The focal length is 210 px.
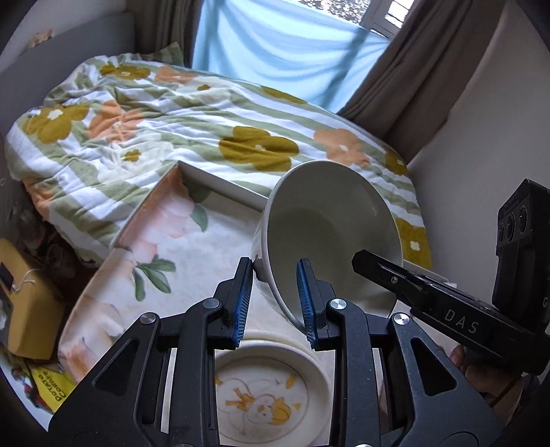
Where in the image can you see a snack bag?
[52,385]

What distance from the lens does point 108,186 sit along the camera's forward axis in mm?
470

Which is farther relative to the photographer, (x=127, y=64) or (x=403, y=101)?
(x=403, y=101)

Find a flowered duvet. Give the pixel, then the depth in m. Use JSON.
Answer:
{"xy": [213, 138], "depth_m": 0.689}

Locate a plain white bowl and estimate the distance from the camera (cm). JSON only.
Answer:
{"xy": [330, 234], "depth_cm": 15.5}

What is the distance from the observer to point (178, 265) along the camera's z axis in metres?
0.263

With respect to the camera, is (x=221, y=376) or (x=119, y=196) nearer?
(x=221, y=376)

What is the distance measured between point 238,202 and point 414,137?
4.510 ft

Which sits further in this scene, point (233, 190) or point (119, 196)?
point (119, 196)

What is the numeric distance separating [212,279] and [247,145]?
0.561m

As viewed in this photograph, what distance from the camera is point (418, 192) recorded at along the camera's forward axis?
1.102 meters

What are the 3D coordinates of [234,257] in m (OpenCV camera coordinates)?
(-0.057, 0.060, 0.297)

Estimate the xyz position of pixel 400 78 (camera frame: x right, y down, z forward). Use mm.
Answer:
(750, -814, 889)

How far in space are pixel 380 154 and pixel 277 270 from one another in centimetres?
110.7

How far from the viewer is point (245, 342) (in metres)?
0.199

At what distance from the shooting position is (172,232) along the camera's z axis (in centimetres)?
28.3

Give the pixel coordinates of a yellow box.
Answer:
(24,309)

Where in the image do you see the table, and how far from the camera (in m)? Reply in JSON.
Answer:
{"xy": [165, 248], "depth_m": 0.267}

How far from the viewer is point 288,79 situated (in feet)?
4.014

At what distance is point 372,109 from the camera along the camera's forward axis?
1.104 metres

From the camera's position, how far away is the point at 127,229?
0.233 m

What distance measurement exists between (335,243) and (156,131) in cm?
75.6

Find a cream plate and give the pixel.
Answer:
(268, 402)
